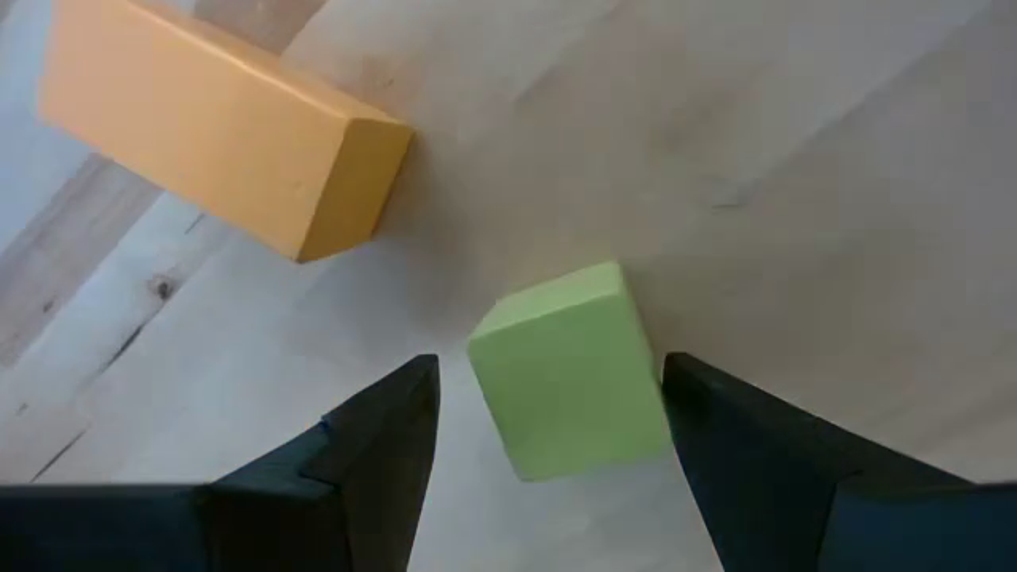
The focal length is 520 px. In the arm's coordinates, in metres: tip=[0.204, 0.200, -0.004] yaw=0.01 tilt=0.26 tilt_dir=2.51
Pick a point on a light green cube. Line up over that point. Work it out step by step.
Light green cube: at (568, 374)
Spot straight below the gripper: (559, 380)
Offset right in the picture ≈ 0.003 m
Offset up in the picture ≈ 0.009 m
Picture right, in the arm's axes = (cos(yaw), sin(yaw)) = (cos(0.01), sin(0.01)) = (1.000, 0.010)
Picture up, in the arm's axes = (-sin(yaw), cos(yaw)) = (-0.010, 1.000)
Move = offset right × picture right + offset up × picture up = 0.003 × (1.000, 0.010) + 0.009 × (-0.010, 1.000) = (0.003, 0.009) m
Goal = tip + move = (0.204, 0.200) + (0.003, 0.009) = (0.207, 0.209) m
Distance to move = √(0.003² + 0.009²) = 0.009 m
Lined up already (within 0.02 m)? 0.009 < 0.02, so yes
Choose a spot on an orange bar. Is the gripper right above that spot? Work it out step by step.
Orange bar: at (223, 118)
Spot straight below the gripper: (559, 380)
Offset right in the picture ≈ -0.058 m
Offset up in the picture ≈ 0.053 m
Picture right, in the arm's axes = (cos(yaw), sin(yaw)) = (cos(0.01), sin(0.01)) = (1.000, 0.010)
Picture up, in the arm's axes = (-sin(yaw), cos(yaw)) = (-0.010, 1.000)
Move = offset right × picture right + offset up × picture up = -0.058 × (1.000, 0.010) + 0.053 × (-0.010, 1.000) = (-0.059, 0.052) m
Goal = tip + move = (0.204, 0.200) + (-0.059, 0.052) = (0.145, 0.252) m
Distance to move = √((-0.059)² + 0.052²) = 0.079 m
Lined up (within 0.02 m)? 0.079 ≥ 0.02, so no
